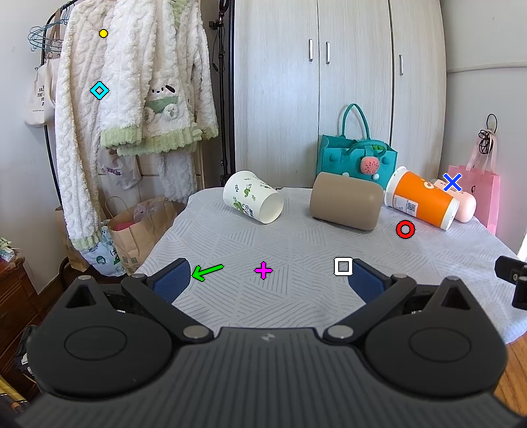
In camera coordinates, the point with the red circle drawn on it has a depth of 353 mm.
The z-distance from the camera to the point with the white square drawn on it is 279 mm.
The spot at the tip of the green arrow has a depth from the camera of 259 mm.
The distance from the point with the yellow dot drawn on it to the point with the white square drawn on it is 927 mm.
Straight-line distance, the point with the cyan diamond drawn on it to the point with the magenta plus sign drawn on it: 786 mm.
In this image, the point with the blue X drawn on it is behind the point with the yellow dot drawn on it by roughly 325 mm.
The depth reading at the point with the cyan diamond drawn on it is 612 mm.
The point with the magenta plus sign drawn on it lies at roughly 274 mm from the camera.
